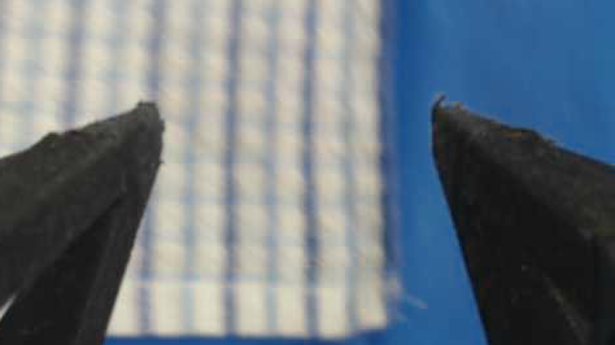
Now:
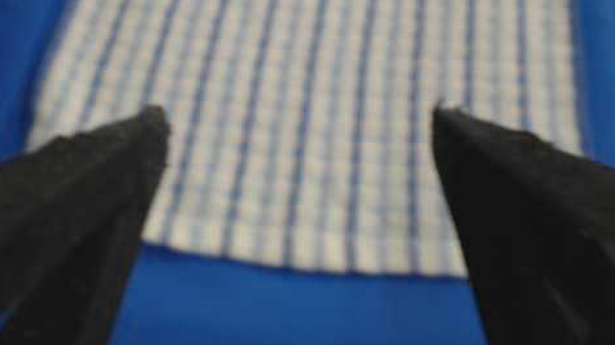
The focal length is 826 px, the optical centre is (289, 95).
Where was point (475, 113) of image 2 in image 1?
[241, 76]
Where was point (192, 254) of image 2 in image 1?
out of view
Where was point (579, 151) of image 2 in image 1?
[376, 137]
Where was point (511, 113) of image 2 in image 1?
[293, 74]
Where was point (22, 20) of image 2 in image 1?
out of view
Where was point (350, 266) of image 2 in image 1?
hidden
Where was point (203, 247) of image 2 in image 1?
out of view
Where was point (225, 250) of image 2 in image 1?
out of view
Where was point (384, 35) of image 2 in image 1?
out of view
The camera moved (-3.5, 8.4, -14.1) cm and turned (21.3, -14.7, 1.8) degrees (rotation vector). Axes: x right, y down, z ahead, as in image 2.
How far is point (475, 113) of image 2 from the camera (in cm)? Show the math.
Match in image 1: (241, 76)
Lens distortion: small
Without the rotation = (241, 76) rotated by (-21.3, 14.7, -1.8) degrees = (466, 398)
Disparity in y = 398 - 113 = 285 px
Pixels from centre = 398 - 95 = 303 px
Depth = (focal length * move down - pixels from centre * move ahead) / disparity = (826 * 8.4 - 303 * (-14.1)) / 285 = (6938.4 - (-4272.3)) / 285 = 11210.7 / 285 = 39.3 cm
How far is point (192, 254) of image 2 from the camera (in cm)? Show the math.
Match in image 1: out of view, so can't triangulate
Depth: about 35.0 cm
